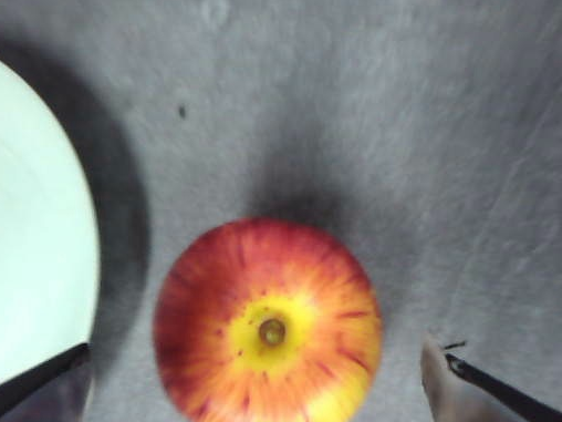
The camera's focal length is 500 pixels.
The apple at (268, 326) sits 1 centimetre from the gripper's fingertips.
